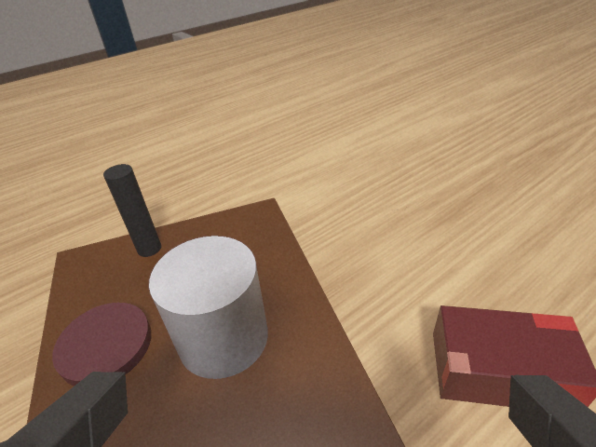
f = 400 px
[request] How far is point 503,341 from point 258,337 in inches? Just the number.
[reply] 4.9
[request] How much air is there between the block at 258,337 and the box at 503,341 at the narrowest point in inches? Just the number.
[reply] 1.4
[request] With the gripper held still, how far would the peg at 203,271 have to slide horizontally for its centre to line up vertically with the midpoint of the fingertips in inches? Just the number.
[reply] 3.6
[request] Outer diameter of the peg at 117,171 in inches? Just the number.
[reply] 0.7
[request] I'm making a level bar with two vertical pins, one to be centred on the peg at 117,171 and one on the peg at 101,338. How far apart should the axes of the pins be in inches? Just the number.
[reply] 3.1
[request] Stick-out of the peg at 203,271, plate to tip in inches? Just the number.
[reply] 2.1
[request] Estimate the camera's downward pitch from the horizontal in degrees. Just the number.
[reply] 40
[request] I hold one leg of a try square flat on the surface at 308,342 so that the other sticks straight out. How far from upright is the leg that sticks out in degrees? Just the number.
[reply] 0
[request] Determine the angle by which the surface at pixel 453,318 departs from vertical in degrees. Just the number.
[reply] 90
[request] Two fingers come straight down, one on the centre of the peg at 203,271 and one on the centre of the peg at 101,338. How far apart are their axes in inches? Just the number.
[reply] 2.6
